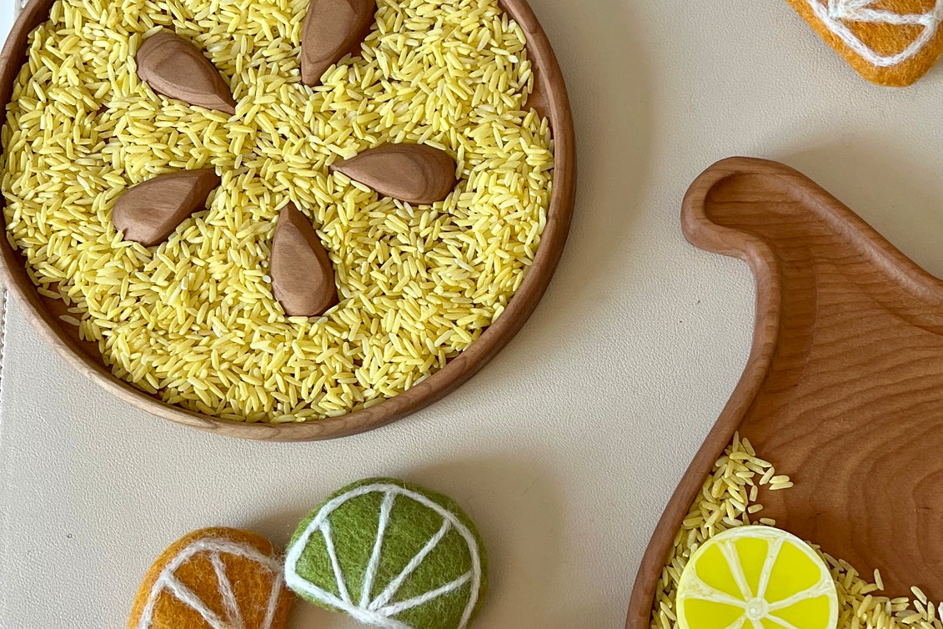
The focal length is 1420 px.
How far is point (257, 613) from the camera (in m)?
0.398
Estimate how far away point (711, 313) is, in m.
0.415
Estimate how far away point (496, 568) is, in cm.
41.0
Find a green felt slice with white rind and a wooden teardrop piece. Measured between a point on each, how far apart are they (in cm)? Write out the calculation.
Green felt slice with white rind: at (391, 560), depth ≈ 38.9 cm
Wooden teardrop piece: at (402, 171), depth ≈ 40.0 cm
Offset across the image ≈ 10.8 cm
Depth offset = 40.0 − 38.9 = 1.1 cm
Total distance = √(offset across the image² + depth offset²) = √(10.8² + 1.1²) = 10.9 cm
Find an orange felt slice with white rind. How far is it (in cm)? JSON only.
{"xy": [206, 618], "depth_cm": 39.5}
